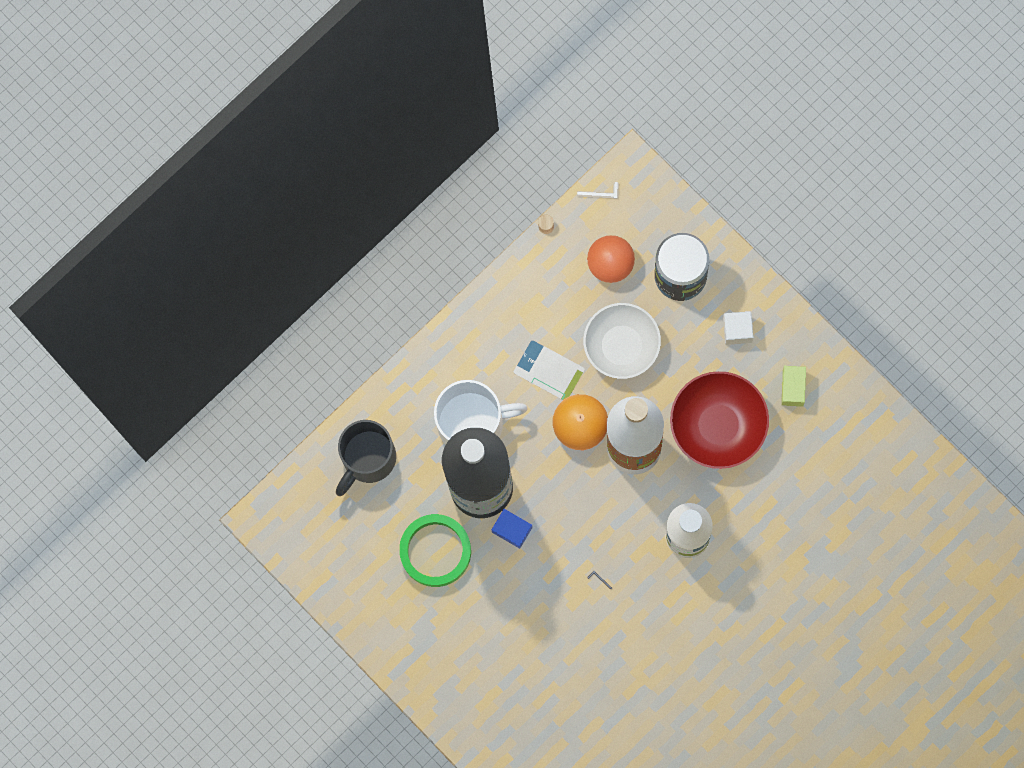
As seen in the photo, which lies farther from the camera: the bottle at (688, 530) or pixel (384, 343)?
Pixel (384, 343).
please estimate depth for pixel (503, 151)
5.42 m.
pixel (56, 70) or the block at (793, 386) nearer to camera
The block at (793, 386).
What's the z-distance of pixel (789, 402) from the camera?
4.40 m.
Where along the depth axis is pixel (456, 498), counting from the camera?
4.30 m.
